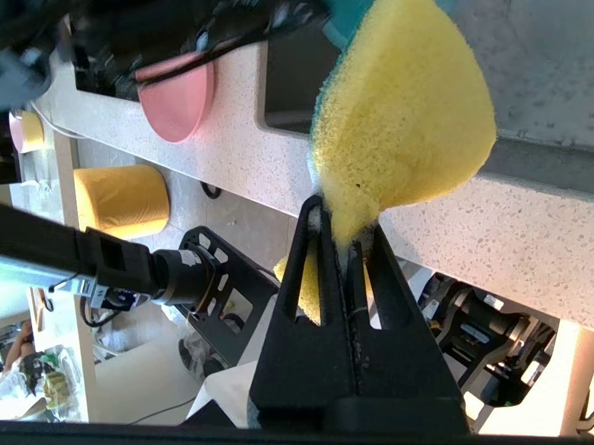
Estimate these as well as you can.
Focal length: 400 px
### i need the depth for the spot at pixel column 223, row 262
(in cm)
65.4 cm

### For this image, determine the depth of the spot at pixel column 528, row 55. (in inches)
18.9 in

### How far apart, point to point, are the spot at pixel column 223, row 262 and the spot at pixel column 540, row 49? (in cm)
52.6 cm

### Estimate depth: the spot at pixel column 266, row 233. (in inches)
73.8 in

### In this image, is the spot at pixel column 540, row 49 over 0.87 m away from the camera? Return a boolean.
false

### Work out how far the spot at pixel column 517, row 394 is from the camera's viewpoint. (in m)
0.999 m

